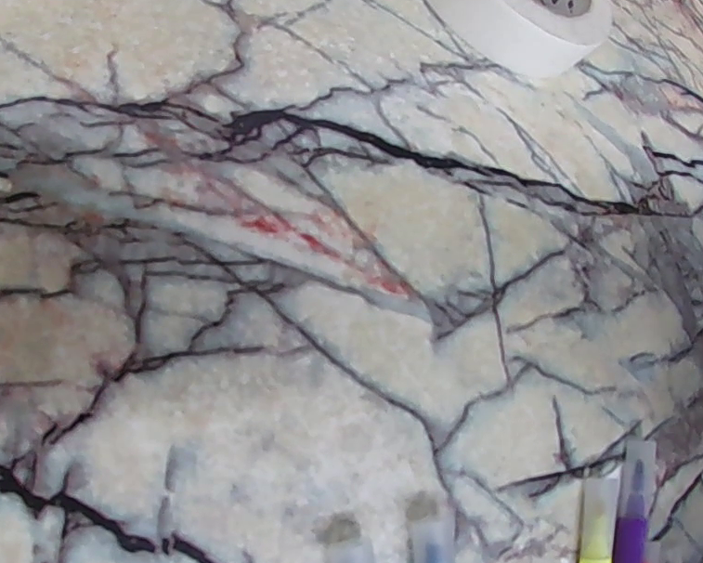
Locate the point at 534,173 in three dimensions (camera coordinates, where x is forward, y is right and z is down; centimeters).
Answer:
(27.6, 8.6, -5.1)

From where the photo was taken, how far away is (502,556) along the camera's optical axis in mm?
223

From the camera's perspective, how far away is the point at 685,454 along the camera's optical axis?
0.939ft

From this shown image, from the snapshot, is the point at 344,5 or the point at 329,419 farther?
the point at 344,5

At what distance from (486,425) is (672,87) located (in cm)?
29.2

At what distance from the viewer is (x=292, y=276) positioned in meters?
0.212

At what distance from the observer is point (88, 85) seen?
19.8 cm

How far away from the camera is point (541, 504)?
0.776ft

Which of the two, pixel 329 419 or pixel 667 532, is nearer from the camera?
pixel 329 419

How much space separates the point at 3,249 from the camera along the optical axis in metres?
0.173

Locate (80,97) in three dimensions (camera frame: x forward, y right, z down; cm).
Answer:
(19.6, -9.2, -6.7)

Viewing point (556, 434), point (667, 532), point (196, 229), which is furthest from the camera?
point (667, 532)

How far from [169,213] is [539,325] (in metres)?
0.156

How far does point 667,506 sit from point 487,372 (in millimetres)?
144

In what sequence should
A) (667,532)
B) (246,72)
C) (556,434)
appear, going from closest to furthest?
1. (246,72)
2. (556,434)
3. (667,532)

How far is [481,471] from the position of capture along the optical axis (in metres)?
0.227

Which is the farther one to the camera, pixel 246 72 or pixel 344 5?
pixel 344 5

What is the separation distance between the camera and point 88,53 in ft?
0.659

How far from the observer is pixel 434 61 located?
26.7cm

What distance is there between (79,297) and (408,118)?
14.9cm

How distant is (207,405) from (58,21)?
15.2 centimetres

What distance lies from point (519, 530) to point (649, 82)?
291 mm

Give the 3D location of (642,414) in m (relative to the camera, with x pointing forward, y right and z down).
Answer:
(0.274, 0.147, 0.061)
